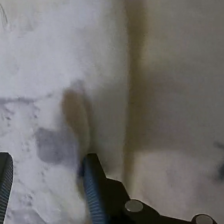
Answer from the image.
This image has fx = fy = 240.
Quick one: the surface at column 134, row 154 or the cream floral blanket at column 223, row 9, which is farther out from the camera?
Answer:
The surface at column 134, row 154
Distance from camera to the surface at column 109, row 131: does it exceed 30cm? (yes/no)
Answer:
No
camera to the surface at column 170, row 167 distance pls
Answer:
About 14.7cm
